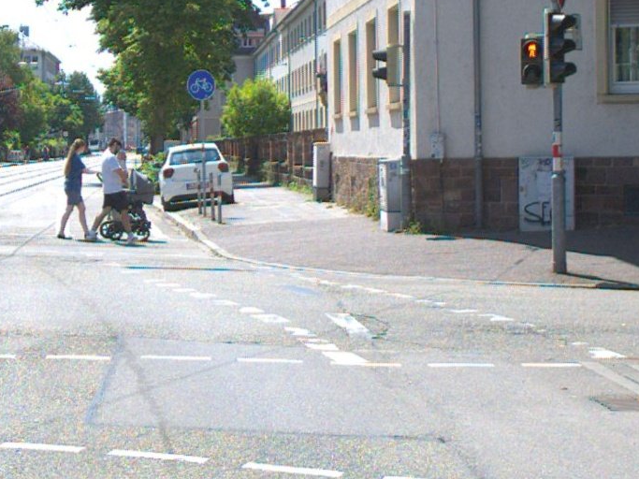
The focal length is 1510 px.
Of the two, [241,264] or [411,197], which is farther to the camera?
[411,197]

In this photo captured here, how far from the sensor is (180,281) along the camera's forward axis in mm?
17028

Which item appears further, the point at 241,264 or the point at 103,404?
the point at 241,264

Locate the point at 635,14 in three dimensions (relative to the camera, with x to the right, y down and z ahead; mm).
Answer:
(4662, -3181, 22807)

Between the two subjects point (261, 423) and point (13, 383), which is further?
point (13, 383)

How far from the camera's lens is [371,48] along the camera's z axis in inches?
1131

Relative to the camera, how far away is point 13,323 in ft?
42.5

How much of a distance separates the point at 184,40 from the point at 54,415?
4240cm

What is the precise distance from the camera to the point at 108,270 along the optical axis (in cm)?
1882

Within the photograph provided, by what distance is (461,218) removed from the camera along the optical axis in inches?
923

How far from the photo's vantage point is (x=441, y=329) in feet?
42.9

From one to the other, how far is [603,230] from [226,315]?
993cm

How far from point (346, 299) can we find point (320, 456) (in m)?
7.57

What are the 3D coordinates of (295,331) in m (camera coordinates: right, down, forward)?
(-0.20, 0.72, 12.62)

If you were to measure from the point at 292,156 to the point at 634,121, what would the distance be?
72.7 ft

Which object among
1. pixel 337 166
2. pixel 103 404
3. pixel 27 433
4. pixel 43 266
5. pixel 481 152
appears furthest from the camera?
pixel 337 166

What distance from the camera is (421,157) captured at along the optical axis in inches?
925

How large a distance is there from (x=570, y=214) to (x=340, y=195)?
9.90 meters

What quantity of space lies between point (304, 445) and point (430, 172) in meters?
15.6

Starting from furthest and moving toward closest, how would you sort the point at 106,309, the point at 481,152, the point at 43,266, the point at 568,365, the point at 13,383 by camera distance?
the point at 481,152, the point at 43,266, the point at 106,309, the point at 568,365, the point at 13,383

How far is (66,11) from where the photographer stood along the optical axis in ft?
215

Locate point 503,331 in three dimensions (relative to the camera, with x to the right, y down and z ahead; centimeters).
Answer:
(154, 73, 1304)

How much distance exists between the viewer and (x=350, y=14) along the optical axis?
31.2m
